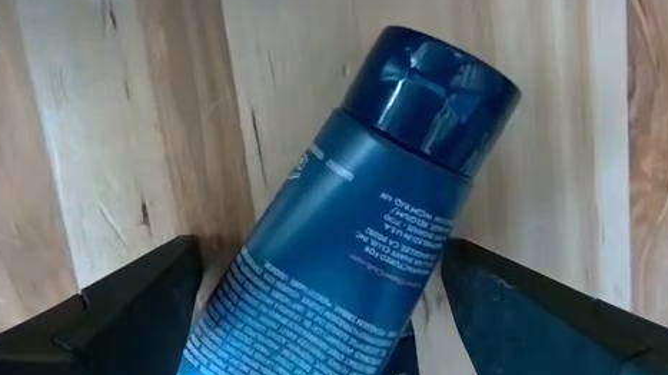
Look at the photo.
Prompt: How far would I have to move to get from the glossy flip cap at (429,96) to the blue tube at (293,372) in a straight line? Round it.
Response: 2 in

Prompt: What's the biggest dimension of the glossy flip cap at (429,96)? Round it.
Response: 1 in

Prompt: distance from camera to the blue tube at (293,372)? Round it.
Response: 3 in

